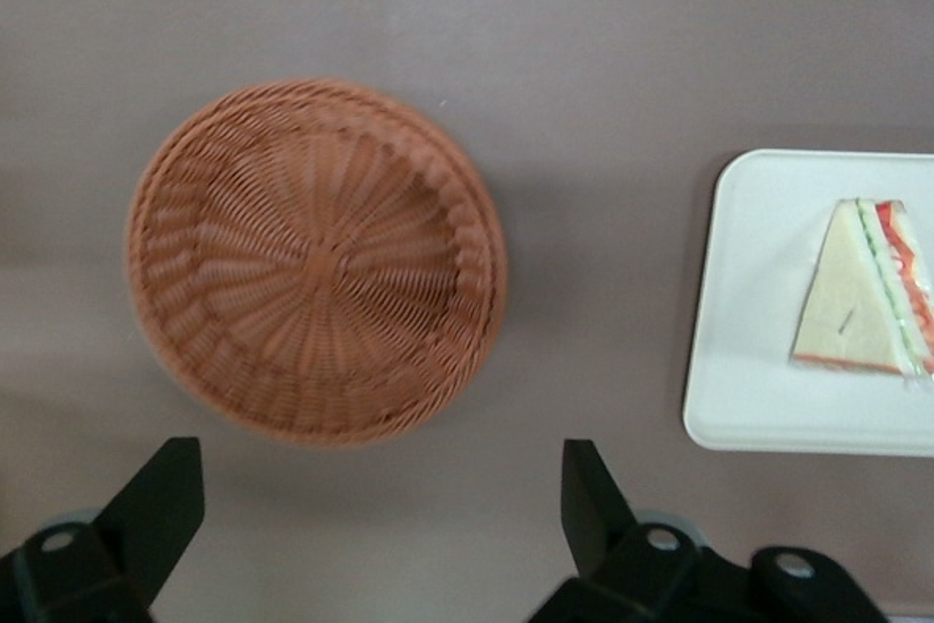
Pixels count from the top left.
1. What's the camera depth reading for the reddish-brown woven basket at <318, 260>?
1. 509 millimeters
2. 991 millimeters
1. 509 millimeters
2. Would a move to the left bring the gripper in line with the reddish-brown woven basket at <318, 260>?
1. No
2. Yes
2. Yes
